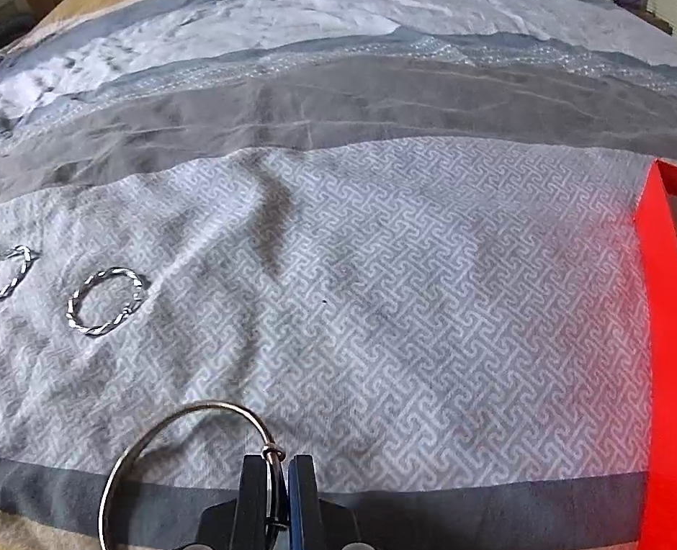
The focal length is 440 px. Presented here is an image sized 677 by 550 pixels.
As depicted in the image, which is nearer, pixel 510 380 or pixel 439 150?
pixel 510 380

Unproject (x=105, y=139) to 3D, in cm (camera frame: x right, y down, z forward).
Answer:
(-17.5, -11.4, 30.2)

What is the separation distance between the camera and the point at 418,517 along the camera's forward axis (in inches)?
4.60

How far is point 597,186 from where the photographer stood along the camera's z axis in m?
0.21

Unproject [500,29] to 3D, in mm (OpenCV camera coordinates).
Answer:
(189, -284, 427)

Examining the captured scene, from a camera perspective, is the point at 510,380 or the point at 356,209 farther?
the point at 356,209

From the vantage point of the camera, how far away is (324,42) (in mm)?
410

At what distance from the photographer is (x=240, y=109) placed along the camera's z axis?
30.4cm

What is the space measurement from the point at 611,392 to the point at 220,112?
295 mm

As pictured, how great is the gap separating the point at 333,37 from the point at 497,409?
0.42m

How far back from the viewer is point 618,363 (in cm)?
14.3

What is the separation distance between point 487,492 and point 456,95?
0.26m

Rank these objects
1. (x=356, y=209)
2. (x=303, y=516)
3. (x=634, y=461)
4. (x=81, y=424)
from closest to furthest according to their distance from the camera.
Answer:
(x=303, y=516)
(x=634, y=461)
(x=81, y=424)
(x=356, y=209)

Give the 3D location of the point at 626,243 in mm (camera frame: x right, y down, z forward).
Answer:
(139, -21, 182)

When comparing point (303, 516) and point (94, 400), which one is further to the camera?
point (94, 400)

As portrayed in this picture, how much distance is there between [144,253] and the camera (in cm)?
20.5

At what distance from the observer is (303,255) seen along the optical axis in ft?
0.63

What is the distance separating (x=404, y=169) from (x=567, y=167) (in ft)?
0.31

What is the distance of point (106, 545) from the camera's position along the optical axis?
113 mm

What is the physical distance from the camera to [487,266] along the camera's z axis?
17.7 cm

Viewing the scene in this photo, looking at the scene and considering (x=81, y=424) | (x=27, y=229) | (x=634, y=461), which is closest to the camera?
(x=634, y=461)

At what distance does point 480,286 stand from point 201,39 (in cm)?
50.0
